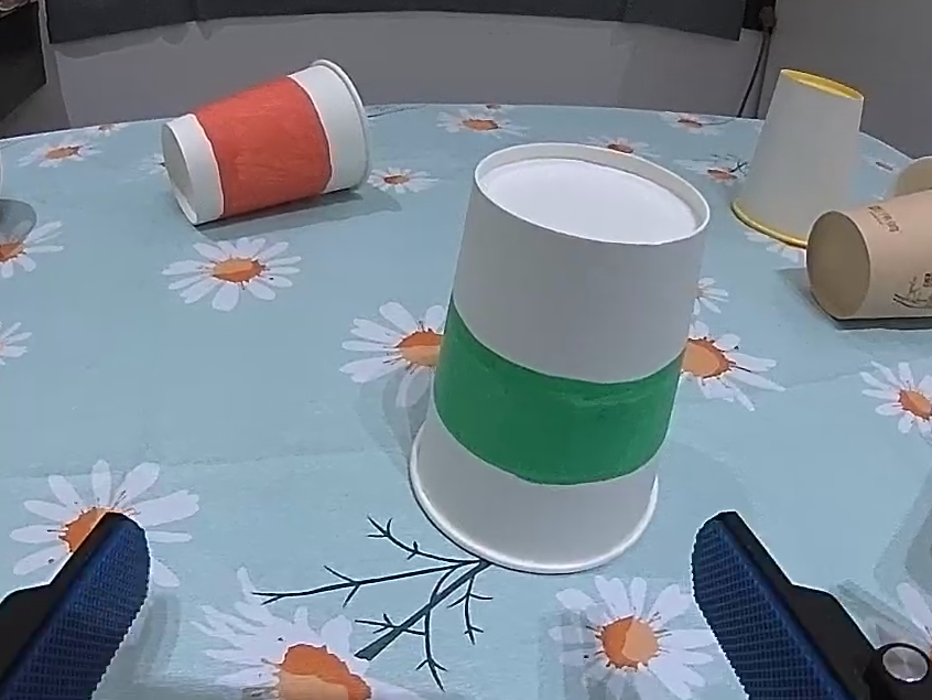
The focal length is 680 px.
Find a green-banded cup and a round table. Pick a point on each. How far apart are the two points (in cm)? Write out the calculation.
Green-banded cup: pixel (563, 373), depth ~ 14.0 cm
Round table: pixel (221, 384), depth ~ 22.5 cm
Gap in the image plane ~ 9.8 cm
Depth gap = 22.5 - 14.0 = 8.5 cm
Straight-line distance = sqrt(gap in the image plane**2 + depth gap**2) = sqrt(9.8**2 + 8.5**2) = 13.0 cm
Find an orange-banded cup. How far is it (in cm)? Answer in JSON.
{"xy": [266, 141], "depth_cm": 30.6}
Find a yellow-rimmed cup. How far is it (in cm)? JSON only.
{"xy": [800, 169], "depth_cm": 33.2}
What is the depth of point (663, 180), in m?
0.149
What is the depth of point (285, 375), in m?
0.230
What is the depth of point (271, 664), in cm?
14.1
